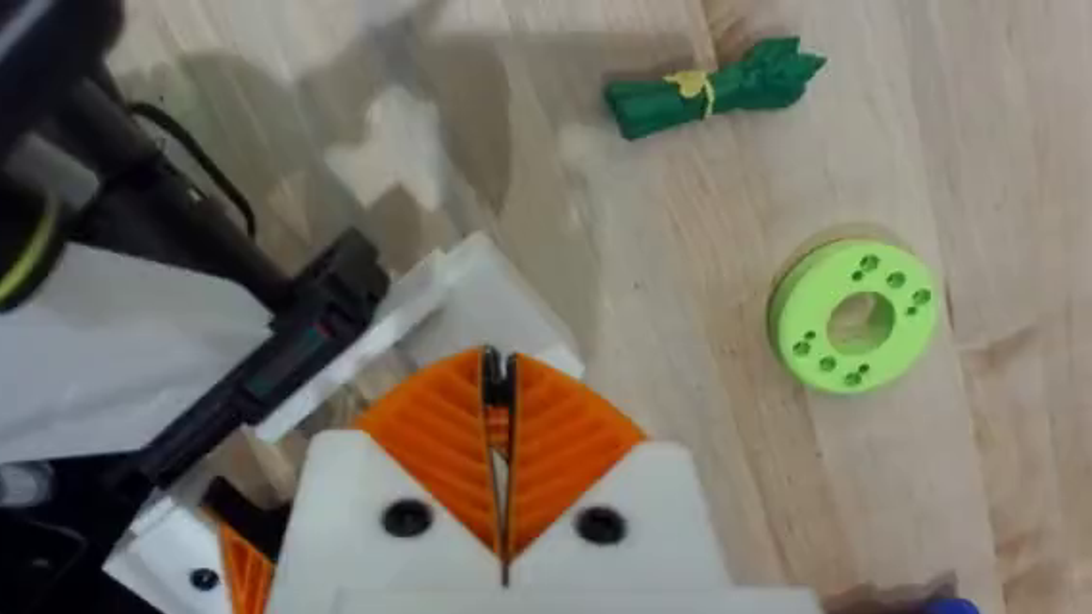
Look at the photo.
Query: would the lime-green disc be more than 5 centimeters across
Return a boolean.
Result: True
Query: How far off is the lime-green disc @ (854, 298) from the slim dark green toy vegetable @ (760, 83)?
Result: 14.1 centimeters
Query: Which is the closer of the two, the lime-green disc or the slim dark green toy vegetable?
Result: The slim dark green toy vegetable
